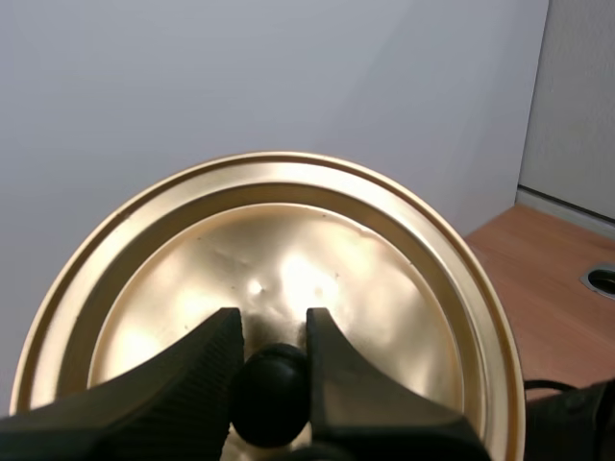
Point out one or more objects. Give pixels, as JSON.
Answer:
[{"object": "lid", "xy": [288, 241]}]

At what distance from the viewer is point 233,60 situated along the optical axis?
34.0 centimetres

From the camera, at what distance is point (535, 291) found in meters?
0.591

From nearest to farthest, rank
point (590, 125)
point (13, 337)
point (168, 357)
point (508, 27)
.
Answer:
1. point (168, 357)
2. point (13, 337)
3. point (508, 27)
4. point (590, 125)

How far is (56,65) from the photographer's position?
272 millimetres

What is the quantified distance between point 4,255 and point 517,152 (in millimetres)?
766

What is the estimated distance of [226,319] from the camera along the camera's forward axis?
115mm

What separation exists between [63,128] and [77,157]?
0.025 m

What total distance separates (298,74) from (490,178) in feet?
1.513

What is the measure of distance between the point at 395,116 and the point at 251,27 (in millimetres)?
223

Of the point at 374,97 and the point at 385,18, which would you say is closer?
the point at 385,18

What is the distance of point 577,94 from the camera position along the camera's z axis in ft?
1.944

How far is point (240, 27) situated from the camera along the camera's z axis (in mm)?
331

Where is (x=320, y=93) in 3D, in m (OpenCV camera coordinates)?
(0.007, -0.149, 0.408)

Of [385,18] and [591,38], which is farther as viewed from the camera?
[591,38]

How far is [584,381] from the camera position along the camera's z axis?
46.8cm

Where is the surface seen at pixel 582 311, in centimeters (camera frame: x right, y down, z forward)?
(39.8, 12.2, 54.8)

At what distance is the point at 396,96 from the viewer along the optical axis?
1.542ft
